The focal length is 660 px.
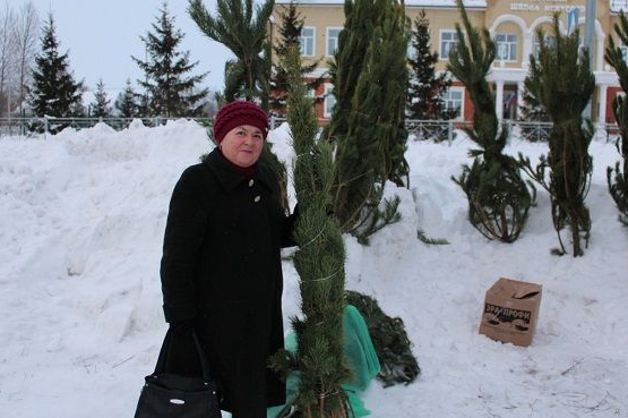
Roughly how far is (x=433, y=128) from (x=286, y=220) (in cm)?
1552

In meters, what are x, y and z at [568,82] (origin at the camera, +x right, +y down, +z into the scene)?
(2.58, -1.28, 6.61)

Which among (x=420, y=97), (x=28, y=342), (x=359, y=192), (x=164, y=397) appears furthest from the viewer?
(x=420, y=97)

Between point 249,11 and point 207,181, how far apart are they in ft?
8.03

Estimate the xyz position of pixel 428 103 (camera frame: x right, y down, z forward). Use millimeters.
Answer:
(5062, -4664, 29001)

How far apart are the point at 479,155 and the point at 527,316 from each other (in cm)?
243

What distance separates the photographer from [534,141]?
685 inches

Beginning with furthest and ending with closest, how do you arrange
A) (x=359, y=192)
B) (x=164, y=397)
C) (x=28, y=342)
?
(x=359, y=192), (x=28, y=342), (x=164, y=397)

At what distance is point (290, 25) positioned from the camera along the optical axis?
1022 inches

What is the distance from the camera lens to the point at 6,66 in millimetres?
46219

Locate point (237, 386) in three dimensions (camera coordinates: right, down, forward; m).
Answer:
(-0.38, 0.87, 3.25)

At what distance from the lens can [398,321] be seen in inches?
212

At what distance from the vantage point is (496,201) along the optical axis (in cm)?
725

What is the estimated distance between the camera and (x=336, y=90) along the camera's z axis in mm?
6402

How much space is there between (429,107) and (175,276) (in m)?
27.0

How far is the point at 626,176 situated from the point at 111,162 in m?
7.17

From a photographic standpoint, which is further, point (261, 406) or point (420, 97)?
point (420, 97)

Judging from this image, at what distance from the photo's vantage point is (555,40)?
22.6 feet

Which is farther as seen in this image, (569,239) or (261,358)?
(569,239)

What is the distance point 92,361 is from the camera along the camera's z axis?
4892mm

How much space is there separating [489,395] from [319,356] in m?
2.06

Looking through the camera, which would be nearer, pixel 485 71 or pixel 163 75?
pixel 485 71

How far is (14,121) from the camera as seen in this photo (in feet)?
71.7
